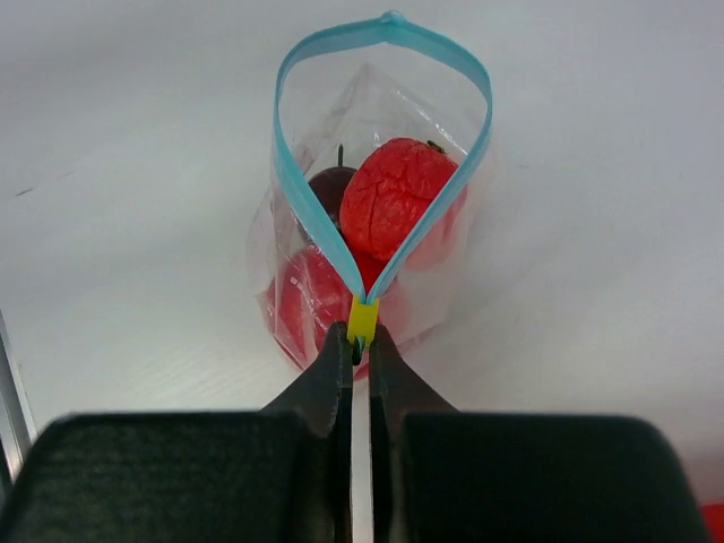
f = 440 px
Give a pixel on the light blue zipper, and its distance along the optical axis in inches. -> 385,32, 15.2 in
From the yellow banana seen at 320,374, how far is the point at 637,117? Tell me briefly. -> I don't see a yellow banana.
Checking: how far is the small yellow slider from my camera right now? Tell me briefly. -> Roughly 5.1 in.
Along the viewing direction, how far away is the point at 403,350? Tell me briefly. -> 11.6 in.
